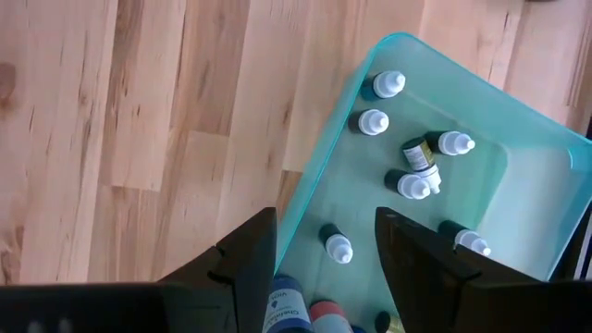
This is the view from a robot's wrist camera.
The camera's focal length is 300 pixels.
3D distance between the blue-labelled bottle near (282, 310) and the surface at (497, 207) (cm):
21
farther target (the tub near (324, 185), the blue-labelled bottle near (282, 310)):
tub
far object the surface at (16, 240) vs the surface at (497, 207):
surface at (497, 207)
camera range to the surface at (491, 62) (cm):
25
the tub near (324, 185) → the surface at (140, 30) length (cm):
18
